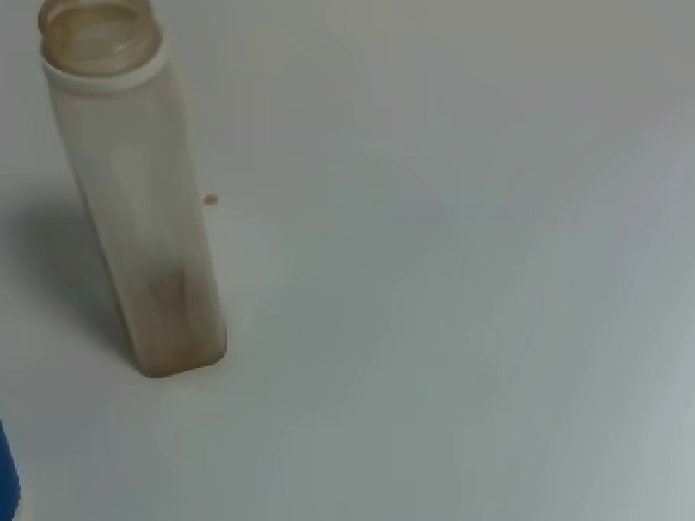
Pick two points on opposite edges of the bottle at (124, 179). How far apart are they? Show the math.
Real span ≈ 4.0 cm
Opposite edges: (79, 191), (189, 162)
Span in pixels = sqrt((189 - 79)^2 + (191 - 162)^2) = 114 px
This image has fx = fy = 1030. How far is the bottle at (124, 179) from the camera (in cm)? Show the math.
Depth = focal length * real span / span in pixels = 1030 * 4.0 / 114 = 36.1 cm
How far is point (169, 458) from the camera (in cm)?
42.0
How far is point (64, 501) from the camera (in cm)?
40.6
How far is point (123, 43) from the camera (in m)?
0.337
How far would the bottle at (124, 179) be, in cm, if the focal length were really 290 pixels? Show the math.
Depth = focal length * real span / span in pixels = 290 * 4.0 / 114 = 10.2 cm
